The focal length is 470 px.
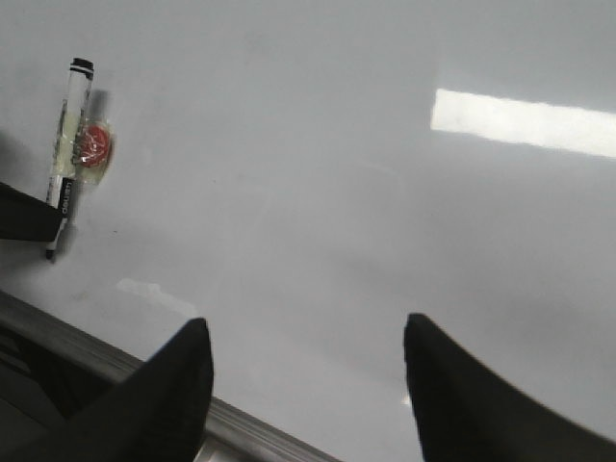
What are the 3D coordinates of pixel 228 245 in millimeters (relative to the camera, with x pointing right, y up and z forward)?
(-54, -16, 307)

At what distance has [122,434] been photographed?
67 mm

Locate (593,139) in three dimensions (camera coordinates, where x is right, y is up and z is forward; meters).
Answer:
(0.151, 0.044, 0.255)

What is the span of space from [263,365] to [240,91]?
181 mm

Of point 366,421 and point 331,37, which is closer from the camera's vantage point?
point 366,421

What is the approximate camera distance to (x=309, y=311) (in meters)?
0.283

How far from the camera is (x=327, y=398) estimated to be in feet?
0.886

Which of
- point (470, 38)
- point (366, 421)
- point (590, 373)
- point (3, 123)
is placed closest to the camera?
point (590, 373)

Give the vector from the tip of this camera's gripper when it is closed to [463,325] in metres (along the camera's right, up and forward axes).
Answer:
(0.082, -0.025, 0.140)

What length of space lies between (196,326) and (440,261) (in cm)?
18.8

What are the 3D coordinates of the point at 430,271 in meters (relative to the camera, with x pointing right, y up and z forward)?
(0.067, -0.029, 0.267)

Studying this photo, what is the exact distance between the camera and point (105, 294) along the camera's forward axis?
0.326 m

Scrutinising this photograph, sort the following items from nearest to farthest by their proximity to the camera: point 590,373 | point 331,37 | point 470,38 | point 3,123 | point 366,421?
point 590,373 < point 366,421 < point 470,38 < point 331,37 < point 3,123

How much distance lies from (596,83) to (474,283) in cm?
12.8

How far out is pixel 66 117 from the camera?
331mm

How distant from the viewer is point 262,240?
30.1cm

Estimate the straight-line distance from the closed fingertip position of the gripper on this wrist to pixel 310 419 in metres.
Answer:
0.170

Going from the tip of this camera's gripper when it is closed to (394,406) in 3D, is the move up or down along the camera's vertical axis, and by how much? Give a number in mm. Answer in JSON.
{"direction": "down", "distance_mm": 70}

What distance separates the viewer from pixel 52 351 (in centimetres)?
32.4

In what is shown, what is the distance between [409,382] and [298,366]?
17.9 cm

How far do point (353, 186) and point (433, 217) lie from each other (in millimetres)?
51

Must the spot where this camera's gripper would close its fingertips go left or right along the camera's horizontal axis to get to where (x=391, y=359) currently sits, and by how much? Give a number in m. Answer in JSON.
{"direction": "right", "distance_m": 0.044}

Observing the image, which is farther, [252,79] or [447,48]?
[252,79]

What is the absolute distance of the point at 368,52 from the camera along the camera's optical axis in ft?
0.992

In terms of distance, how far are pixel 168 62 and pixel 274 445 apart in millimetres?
268

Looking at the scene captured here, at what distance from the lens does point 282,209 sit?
301 millimetres

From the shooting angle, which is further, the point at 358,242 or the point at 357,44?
the point at 357,44
